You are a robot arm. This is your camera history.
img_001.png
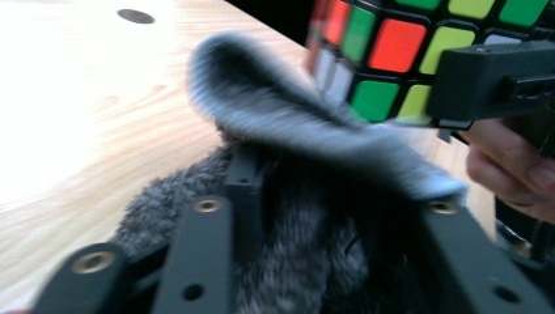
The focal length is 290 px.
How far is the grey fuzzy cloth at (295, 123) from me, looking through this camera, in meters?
0.090 m
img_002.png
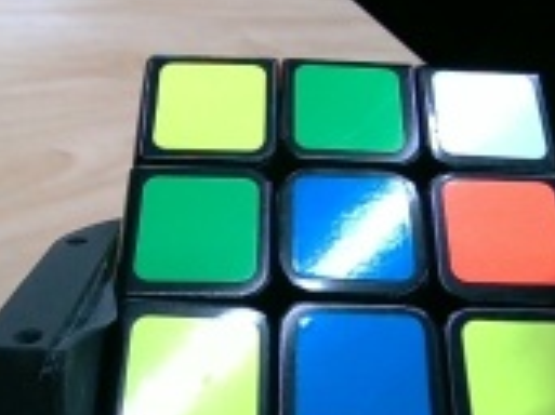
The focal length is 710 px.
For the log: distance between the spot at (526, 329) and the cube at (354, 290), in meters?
0.020 m
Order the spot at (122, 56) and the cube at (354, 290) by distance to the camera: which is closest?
the cube at (354, 290)
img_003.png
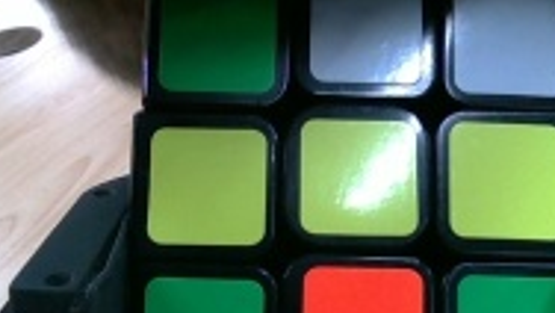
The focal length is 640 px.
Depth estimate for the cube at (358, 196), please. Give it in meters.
0.084 m
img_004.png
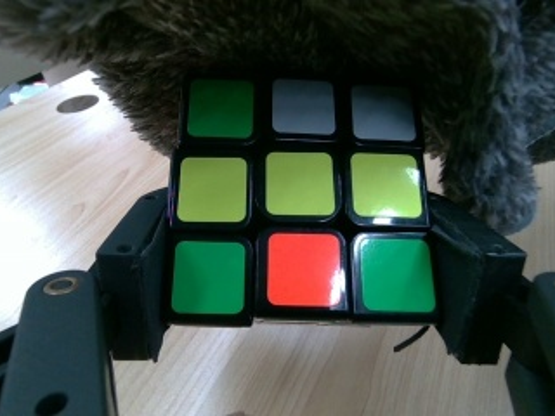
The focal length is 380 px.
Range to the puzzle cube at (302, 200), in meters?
0.086 m
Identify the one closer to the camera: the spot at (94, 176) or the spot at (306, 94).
the spot at (306, 94)
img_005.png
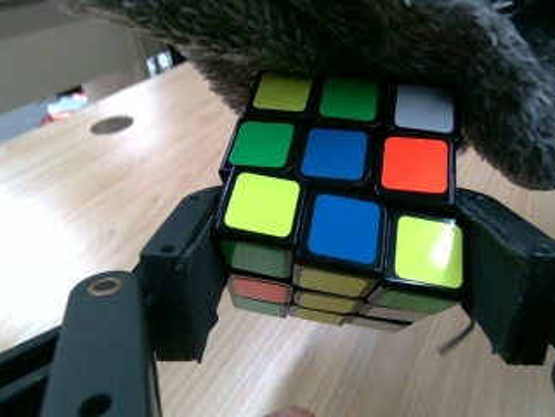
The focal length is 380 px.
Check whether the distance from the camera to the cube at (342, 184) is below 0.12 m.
yes
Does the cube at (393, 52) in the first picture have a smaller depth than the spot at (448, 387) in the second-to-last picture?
yes
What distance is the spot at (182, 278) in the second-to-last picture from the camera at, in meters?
0.079 m
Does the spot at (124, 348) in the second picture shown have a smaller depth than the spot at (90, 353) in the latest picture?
no
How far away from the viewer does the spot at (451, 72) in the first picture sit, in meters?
0.097 m
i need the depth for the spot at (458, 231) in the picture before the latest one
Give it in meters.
0.082 m
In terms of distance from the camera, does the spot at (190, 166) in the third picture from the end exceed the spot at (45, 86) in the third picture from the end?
no
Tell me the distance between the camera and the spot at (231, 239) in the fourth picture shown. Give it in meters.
0.082 m
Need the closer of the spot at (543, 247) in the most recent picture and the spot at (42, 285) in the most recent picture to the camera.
the spot at (543, 247) in the most recent picture
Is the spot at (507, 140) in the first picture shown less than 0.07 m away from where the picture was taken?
no
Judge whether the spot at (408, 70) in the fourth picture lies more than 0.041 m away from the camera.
yes
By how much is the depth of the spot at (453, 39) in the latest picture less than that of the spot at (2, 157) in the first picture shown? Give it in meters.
0.082 m
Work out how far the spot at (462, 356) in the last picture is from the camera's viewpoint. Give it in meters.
0.187 m
